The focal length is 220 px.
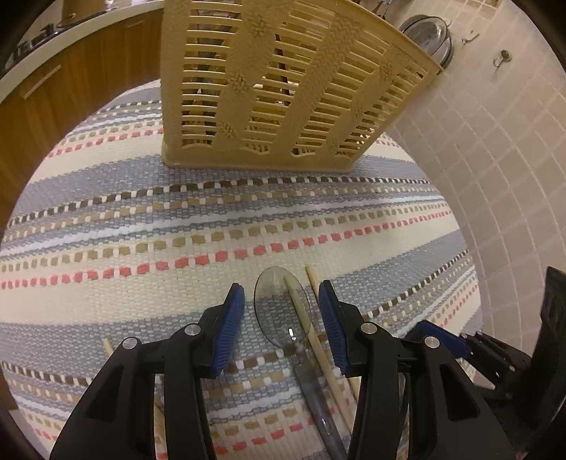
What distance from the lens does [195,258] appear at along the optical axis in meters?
0.131

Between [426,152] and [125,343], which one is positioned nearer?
[125,343]

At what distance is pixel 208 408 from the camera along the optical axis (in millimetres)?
93

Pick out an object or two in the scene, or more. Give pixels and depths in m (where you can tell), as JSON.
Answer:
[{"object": "beige slotted utensil basket", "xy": [276, 85], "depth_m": 0.106}, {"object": "clear plastic spoon", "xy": [283, 311]}, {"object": "striped woven mat", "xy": [177, 226], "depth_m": 0.135}, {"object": "tiled wall", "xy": [495, 159]}]

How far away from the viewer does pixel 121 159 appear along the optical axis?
0.450ft

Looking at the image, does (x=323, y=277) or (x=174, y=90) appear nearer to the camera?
(x=174, y=90)

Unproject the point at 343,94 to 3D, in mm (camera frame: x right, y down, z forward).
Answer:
(39, -92, 119)

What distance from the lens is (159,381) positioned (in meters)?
0.089

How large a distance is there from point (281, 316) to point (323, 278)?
4.2cm

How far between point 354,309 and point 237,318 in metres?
0.059

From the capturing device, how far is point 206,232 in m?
0.140

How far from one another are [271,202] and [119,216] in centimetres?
11.7

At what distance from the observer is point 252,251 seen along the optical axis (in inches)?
5.75

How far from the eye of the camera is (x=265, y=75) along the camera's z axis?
10.0cm

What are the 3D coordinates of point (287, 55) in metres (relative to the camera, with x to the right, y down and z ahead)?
(0.002, -0.097, 0.089)

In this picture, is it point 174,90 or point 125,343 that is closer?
point 125,343

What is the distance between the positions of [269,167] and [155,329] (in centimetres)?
14.9

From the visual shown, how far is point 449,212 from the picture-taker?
27.5cm
